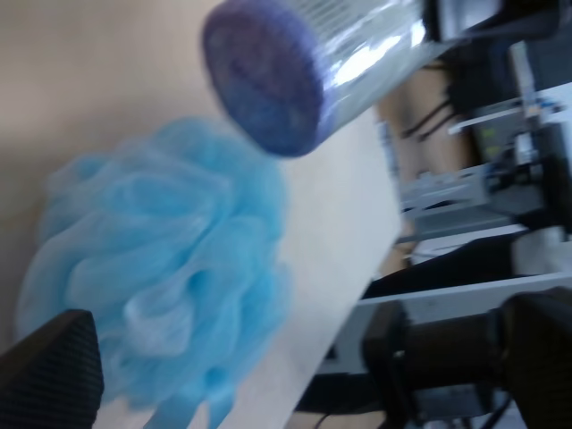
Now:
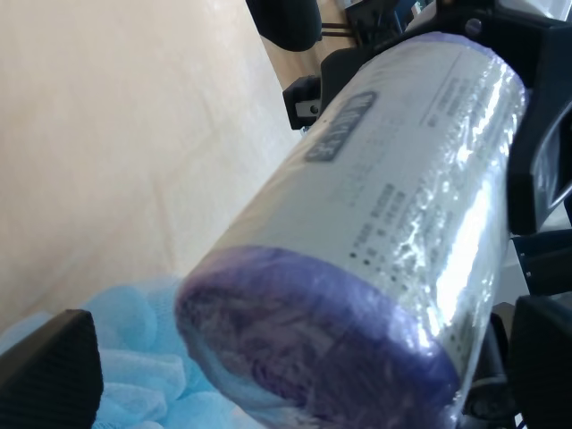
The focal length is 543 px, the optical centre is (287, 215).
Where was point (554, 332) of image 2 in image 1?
on the gripper
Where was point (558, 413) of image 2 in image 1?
on the gripper
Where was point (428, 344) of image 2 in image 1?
moved
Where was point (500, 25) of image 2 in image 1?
out of view
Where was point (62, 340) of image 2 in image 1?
on the gripper
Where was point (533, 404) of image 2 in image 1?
on the gripper
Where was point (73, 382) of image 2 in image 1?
on the gripper
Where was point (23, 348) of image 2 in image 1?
on the gripper
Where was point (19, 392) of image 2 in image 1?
on the gripper
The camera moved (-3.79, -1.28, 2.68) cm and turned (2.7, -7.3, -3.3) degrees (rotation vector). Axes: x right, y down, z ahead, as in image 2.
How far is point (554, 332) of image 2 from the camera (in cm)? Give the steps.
Same point in image 1: it moves with the camera, so can't triangulate
Depth by eye: about 10.0 cm
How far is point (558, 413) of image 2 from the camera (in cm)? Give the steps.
Same point in image 1: it moves with the camera, so can't triangulate
Depth by eye: about 10.0 cm
